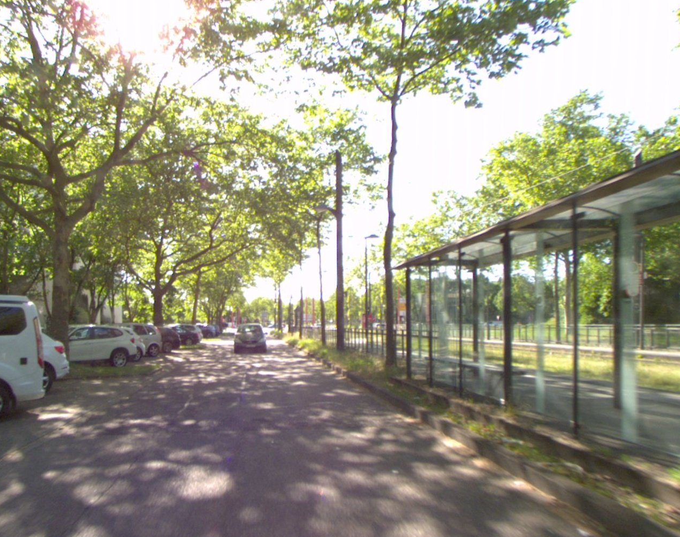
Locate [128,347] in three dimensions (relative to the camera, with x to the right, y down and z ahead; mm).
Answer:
(-7542, 2755, 16075)

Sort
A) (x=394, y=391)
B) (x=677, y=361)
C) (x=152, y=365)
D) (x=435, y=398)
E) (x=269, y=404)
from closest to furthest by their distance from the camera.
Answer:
1. (x=435, y=398)
2. (x=269, y=404)
3. (x=394, y=391)
4. (x=677, y=361)
5. (x=152, y=365)

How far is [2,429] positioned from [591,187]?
2772 centimetres

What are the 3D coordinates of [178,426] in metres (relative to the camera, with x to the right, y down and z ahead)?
(-2.73, 2.62, 7.59)

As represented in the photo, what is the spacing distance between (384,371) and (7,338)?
335 inches

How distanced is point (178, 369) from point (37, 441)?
11163 mm

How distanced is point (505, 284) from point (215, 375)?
35.6 feet

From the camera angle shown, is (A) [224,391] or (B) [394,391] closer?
(B) [394,391]

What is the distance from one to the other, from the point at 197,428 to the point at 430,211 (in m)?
33.2

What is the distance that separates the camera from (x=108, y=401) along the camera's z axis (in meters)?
9.78

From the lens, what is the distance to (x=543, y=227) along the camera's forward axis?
5696 millimetres

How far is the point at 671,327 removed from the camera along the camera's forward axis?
52.1 m

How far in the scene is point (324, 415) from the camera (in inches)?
336

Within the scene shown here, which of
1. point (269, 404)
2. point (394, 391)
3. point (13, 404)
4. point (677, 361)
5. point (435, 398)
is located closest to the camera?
point (13, 404)

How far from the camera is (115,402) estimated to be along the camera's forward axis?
32.1 ft

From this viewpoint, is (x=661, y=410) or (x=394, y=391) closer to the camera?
(x=661, y=410)

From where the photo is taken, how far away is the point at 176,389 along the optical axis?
466 inches

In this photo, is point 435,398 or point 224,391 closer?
point 435,398

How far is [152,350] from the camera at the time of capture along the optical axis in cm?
2171

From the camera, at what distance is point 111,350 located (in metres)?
15.5

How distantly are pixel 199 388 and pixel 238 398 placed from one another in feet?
6.88

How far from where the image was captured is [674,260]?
152 ft

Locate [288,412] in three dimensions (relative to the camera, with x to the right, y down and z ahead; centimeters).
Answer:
(-101, 267, 876)
